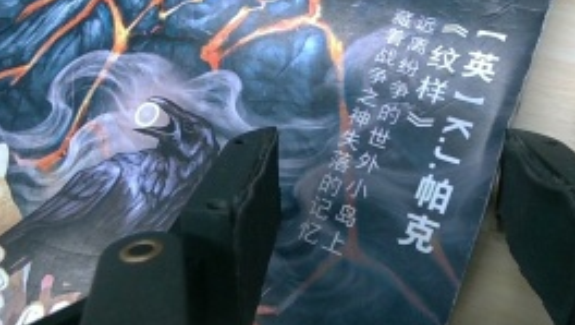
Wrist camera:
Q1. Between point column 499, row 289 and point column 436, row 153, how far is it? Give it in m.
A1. 0.034

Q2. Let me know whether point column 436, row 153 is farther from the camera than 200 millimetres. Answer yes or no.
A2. no

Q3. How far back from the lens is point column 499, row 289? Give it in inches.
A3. 4.1

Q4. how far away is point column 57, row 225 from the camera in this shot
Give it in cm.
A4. 13.7

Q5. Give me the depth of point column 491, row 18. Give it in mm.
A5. 101

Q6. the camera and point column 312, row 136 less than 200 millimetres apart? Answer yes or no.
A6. yes

